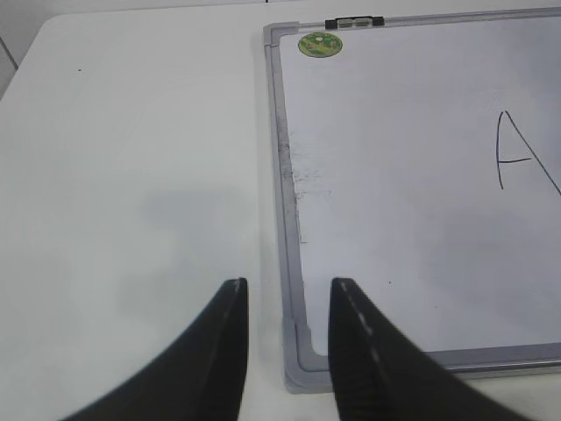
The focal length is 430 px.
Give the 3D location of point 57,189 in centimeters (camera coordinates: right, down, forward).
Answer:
(-20.9, -0.7, 40.8)

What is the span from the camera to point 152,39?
55.8cm

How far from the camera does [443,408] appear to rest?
6.3 cm

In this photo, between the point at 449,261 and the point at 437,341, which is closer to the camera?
the point at 437,341

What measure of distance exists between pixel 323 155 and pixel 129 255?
19.8 cm

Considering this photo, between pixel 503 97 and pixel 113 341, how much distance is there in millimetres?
436

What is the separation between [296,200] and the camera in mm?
385

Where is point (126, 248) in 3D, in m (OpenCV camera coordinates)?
(-0.130, 0.044, 0.364)

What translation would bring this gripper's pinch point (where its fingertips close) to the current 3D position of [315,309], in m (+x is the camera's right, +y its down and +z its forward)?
(0.023, 0.049, 0.202)

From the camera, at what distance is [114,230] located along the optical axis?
0.376 metres

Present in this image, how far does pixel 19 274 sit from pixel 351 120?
0.332m

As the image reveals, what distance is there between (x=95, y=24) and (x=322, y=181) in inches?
15.95

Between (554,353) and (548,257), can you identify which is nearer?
(554,353)

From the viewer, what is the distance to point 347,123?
444 mm

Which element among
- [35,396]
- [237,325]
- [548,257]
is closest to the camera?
[237,325]

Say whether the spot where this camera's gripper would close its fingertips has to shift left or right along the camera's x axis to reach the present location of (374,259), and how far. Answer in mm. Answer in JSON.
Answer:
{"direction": "right", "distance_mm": 72}

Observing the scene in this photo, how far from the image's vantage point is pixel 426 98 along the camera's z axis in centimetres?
46.1

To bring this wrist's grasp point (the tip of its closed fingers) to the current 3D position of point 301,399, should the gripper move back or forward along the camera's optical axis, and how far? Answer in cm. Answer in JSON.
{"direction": "forward", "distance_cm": 16.7}

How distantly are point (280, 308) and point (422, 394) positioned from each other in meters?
0.264

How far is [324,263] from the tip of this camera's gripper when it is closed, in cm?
22.8

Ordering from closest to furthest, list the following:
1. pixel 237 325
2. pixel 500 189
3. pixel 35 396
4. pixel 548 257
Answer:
1. pixel 237 325
2. pixel 35 396
3. pixel 548 257
4. pixel 500 189

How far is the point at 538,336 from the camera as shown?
11.93 inches

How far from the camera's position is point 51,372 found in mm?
303

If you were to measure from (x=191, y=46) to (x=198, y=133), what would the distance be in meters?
0.162

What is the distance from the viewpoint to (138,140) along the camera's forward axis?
0.444 metres

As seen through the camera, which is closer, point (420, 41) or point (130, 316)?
point (130, 316)

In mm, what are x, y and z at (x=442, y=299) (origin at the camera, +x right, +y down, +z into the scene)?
(120, 77, 323)
